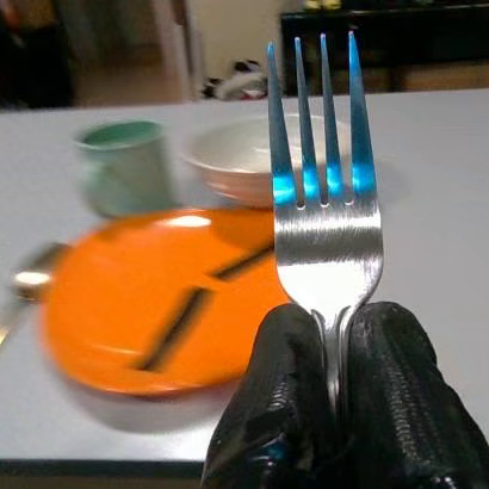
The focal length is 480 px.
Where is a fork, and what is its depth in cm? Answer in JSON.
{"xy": [327, 226], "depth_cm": 11.4}
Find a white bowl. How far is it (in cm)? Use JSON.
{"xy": [229, 154], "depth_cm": 49.7}
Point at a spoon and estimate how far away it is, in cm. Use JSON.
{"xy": [30, 280], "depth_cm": 36.3}
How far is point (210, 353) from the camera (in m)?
0.305
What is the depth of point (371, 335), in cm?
8.4
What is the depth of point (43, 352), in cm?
31.9
